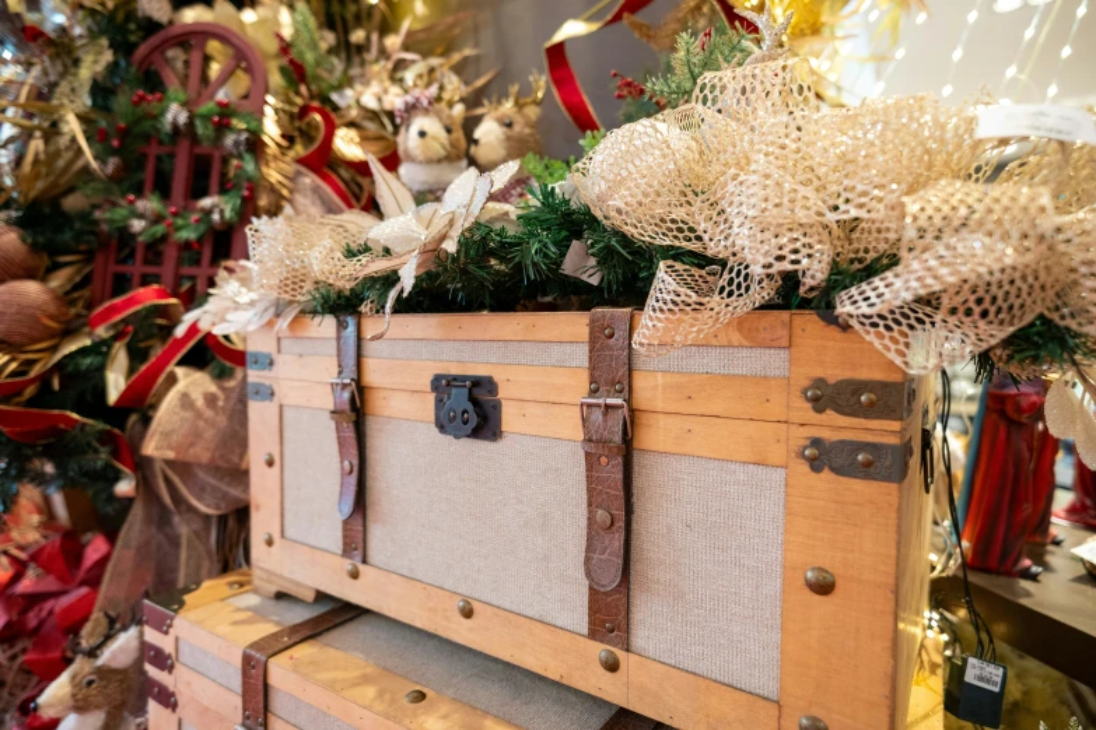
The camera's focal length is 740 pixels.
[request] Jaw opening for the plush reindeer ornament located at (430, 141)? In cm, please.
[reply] 9.2 centimeters
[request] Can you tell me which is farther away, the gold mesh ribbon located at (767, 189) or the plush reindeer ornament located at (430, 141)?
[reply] the plush reindeer ornament
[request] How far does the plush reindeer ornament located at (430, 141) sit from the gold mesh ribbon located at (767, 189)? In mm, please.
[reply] 575 millimeters
